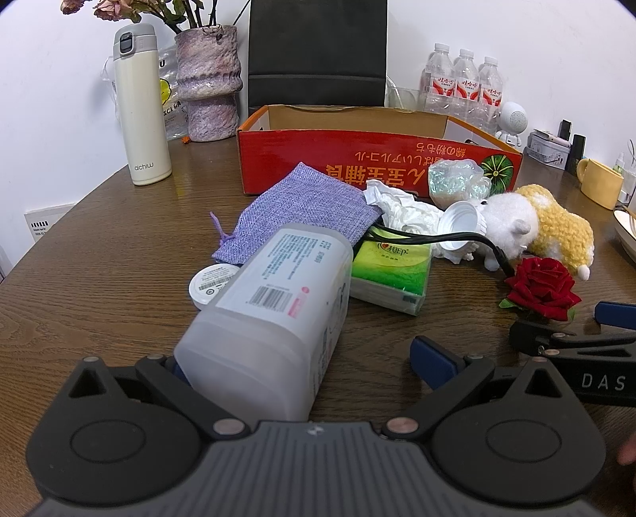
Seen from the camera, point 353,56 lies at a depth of 42.8 cm.
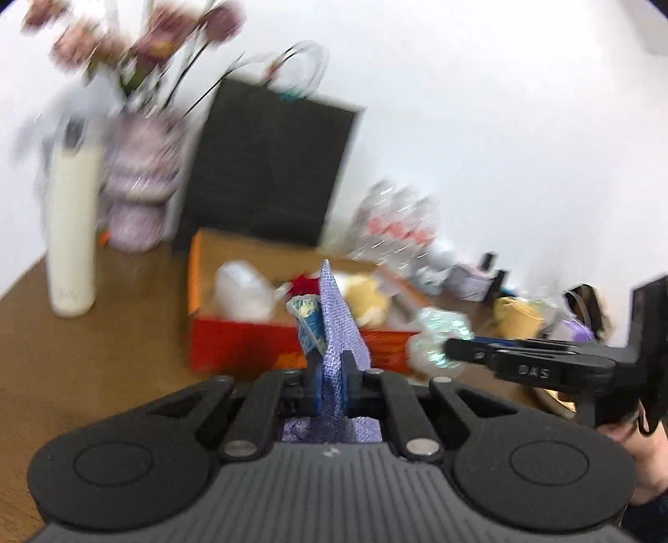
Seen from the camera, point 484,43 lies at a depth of 55.6 cm.
